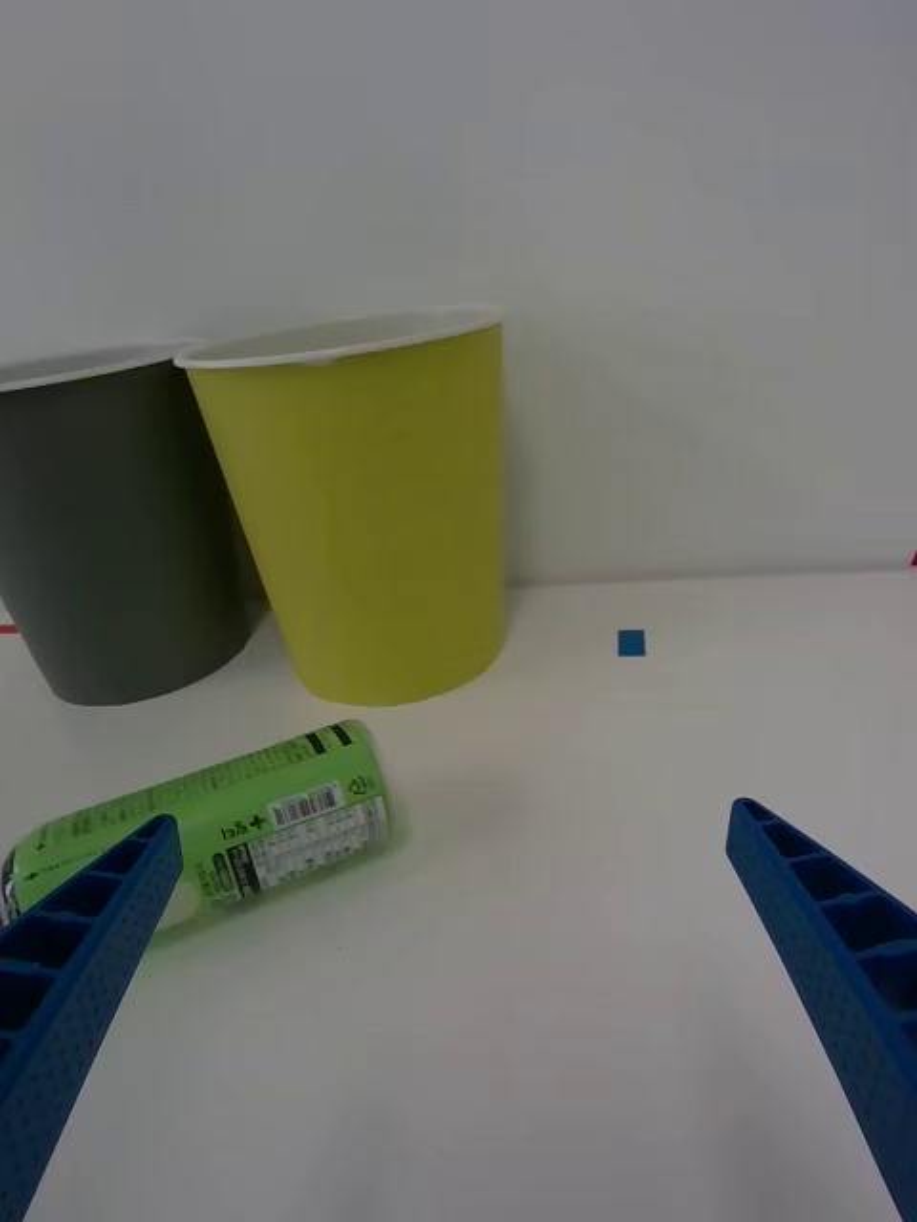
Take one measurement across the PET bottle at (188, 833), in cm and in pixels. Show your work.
Real span ≈ 6.1 cm
Opposite edges: (170, 780), (214, 909)
Span in the image = √((214 − 170)² + (909 − 780)²) = 136 px
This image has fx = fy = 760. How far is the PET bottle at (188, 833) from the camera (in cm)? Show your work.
Distance from the camera = focal length × real span / span in the image = 760 × 6.1 / 136 = 34.1 cm
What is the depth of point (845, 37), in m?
0.438
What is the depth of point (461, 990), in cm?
30.1
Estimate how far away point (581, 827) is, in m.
0.376
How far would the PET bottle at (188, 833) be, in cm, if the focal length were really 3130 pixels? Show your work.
Distance from the camera = focal length × real span / span in the image = 3130 × 6.1 / 136 = 140.4 cm
